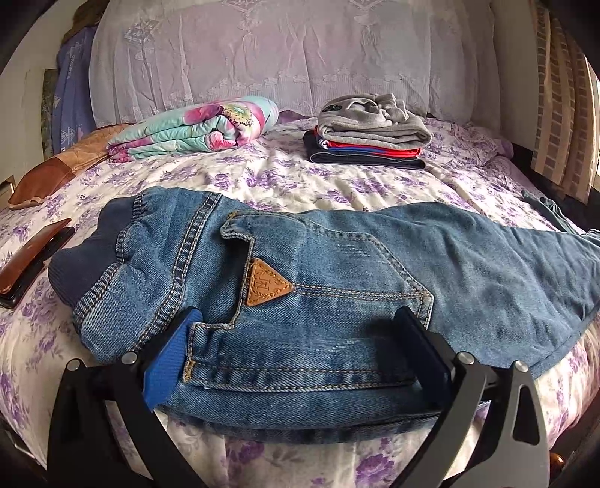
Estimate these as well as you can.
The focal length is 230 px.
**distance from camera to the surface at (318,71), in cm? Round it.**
Estimated at 68 cm.

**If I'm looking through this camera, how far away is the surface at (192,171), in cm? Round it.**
I'd estimate 32 cm.

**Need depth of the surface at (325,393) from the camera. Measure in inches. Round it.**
The depth is 3 in.

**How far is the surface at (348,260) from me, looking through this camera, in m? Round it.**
I'd estimate 0.13 m.

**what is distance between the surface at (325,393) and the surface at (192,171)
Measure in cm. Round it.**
Best guess: 34 cm.

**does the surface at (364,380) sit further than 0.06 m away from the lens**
Yes.

